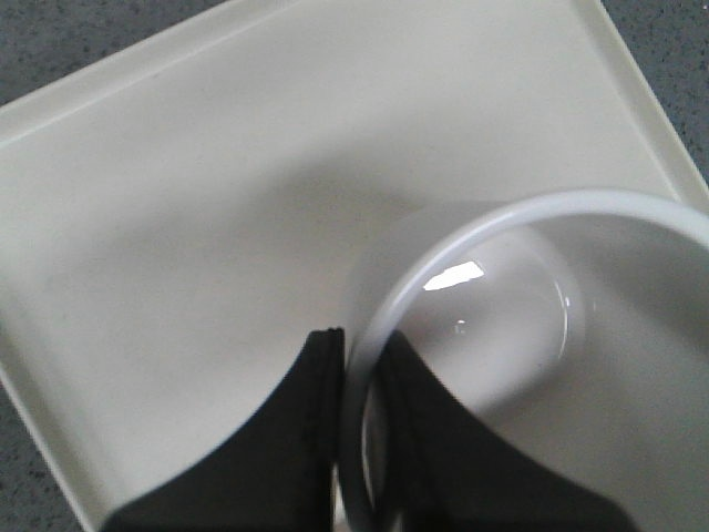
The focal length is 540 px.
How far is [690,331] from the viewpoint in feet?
0.462

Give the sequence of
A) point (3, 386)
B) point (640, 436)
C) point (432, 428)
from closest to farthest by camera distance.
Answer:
point (432, 428) → point (640, 436) → point (3, 386)

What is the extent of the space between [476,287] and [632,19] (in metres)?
0.184

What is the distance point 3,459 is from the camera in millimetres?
212

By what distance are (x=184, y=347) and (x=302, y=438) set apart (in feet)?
0.540

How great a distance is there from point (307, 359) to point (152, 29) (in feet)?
0.628

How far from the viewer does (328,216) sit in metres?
0.241

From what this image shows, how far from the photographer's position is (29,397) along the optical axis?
210mm

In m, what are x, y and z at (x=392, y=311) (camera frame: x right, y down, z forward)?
(0.007, 0.013, 0.100)

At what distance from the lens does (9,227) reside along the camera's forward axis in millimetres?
219

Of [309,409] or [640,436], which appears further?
[640,436]

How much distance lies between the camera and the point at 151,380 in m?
0.223

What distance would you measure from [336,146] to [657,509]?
17.5 cm

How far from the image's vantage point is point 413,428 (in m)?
0.079

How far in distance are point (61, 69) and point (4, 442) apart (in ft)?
0.498

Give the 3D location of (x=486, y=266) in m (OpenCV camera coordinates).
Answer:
(0.045, 0.009, 0.187)

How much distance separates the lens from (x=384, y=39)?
0.828ft

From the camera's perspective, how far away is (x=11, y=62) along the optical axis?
22.6 cm

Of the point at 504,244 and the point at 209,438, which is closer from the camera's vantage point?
the point at 504,244

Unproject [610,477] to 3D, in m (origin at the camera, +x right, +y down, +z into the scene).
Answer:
(0.072, 0.066, 0.154)

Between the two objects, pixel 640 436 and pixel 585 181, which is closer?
pixel 640 436

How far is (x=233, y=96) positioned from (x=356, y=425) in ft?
0.574

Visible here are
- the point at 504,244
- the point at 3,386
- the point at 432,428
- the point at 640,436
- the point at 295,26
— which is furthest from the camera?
the point at 295,26
